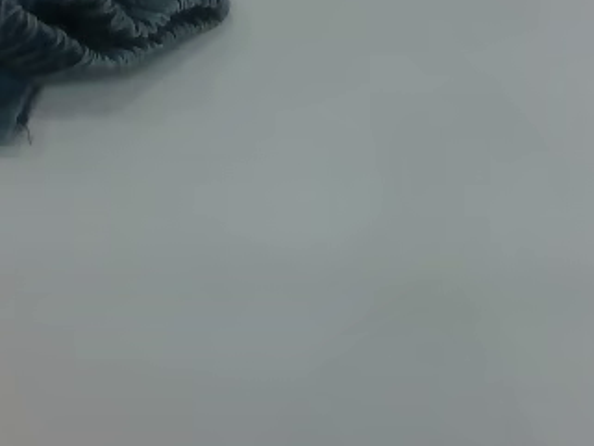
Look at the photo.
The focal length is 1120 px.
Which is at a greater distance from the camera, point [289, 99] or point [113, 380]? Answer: point [289, 99]
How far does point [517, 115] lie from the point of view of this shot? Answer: around 53 centimetres
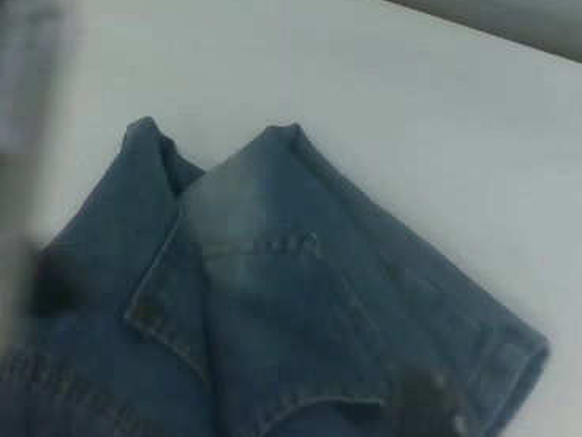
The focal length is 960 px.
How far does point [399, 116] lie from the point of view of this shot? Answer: around 55 centimetres
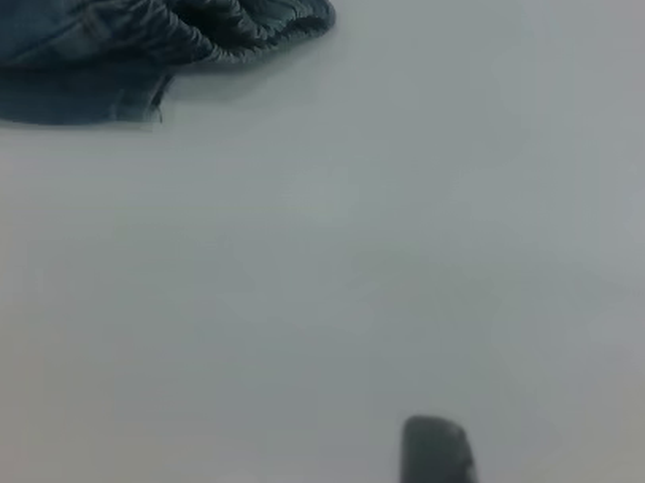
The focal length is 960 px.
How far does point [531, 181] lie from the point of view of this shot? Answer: around 51 centimetres
